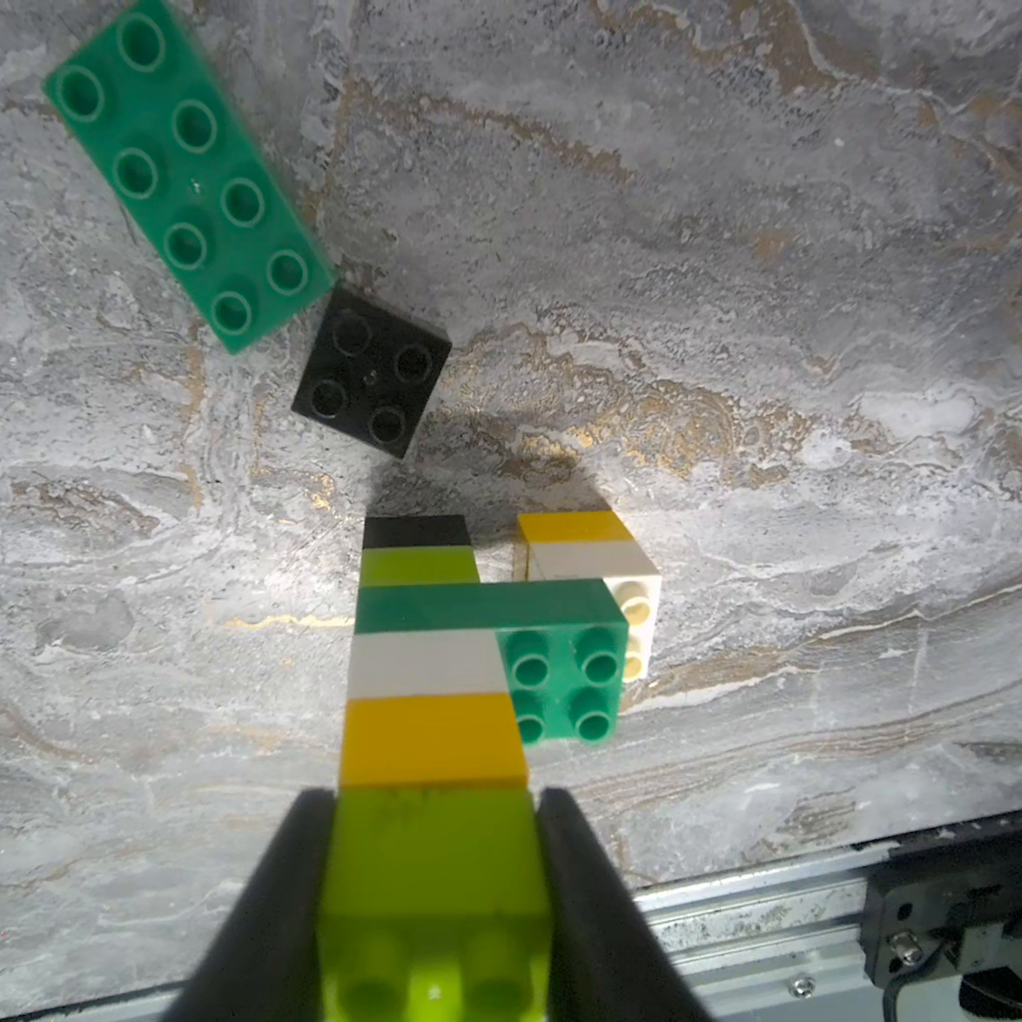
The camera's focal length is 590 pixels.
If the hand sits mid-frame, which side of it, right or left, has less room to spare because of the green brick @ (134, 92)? left
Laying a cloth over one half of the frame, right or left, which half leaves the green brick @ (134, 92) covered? left
